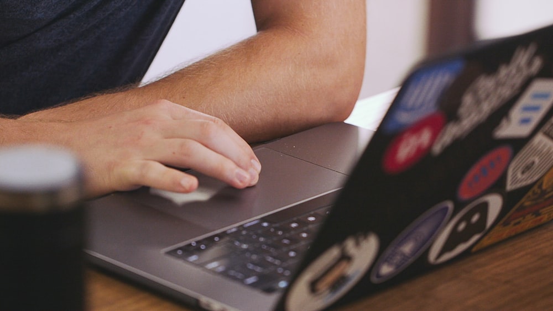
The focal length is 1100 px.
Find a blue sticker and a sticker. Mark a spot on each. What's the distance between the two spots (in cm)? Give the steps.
Blue sticker: pixel (411, 242), depth ≈ 64.5 cm
Sticker: pixel (489, 95), depth ≈ 59.6 cm
Difference in the image plane ≈ 9.1 cm
Depth difference = 64.5 - 59.6 = 4.9 cm
Total distance = √(difference in the image plane² + depth difference²) = √(9.1² + 4.9²) = 10.3 cm
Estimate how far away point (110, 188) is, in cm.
81.3
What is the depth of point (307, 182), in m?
0.83
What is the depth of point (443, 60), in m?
0.56
